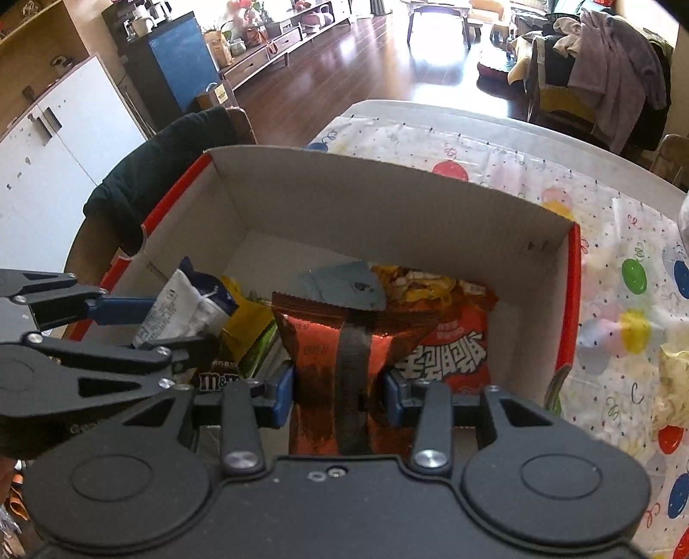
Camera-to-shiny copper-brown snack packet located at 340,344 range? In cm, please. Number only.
13.2
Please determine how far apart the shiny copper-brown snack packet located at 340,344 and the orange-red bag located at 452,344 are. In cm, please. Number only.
9.5
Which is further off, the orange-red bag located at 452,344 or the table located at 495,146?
table
